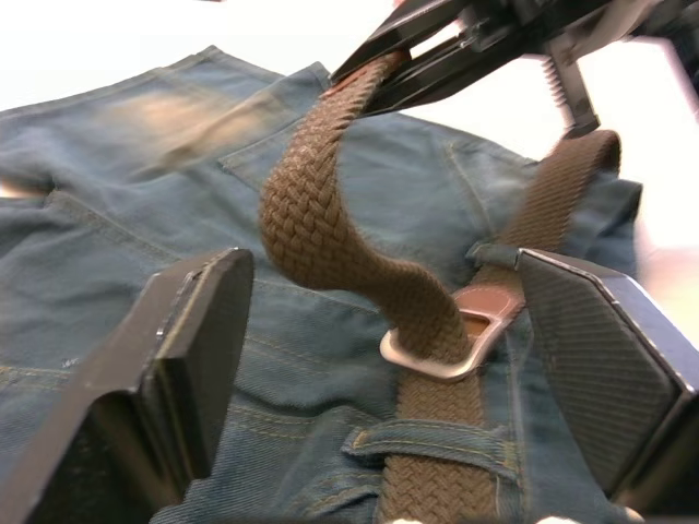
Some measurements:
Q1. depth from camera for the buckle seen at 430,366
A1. Close to 178 mm.

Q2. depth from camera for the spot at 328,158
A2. Close to 112 mm.

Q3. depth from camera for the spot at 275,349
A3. Close to 206 mm.

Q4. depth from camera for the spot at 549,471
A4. Close to 165 mm.

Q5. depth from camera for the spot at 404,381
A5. Close to 185 mm.

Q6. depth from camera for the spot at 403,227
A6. Close to 284 mm.

